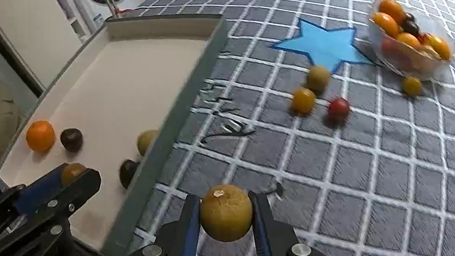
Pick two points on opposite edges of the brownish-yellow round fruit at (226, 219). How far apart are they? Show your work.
Real size ≈ 2.7 cm
Edges: (226, 184), (226, 242)
Size in pixels = 242 − 184 = 58 px
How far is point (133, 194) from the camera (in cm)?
18.0
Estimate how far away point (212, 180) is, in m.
0.205
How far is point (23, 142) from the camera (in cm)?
24.9
